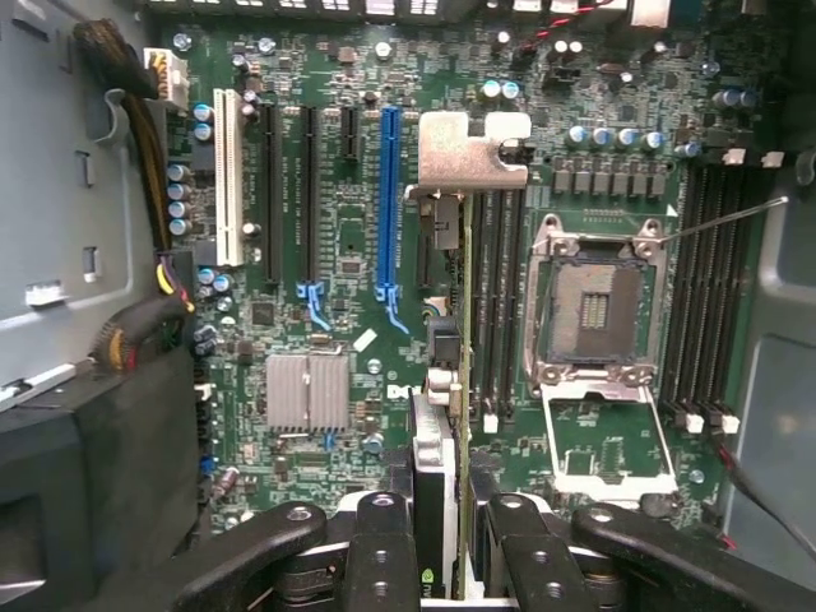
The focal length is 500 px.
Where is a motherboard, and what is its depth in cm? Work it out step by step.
Location: (542, 306)
Edge pixels: (197, 269), (754, 262)
Apparent span = sqrt((754 - 197)^2 + (269 - 262)^2) = 557 px
True span ≈ 30.5 cm
Depth = focal length * true span / apparent span = 500 * 30.5 / 557 = 27.4 cm
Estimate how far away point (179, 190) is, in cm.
25.3
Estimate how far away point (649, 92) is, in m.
0.260
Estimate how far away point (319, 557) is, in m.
0.095
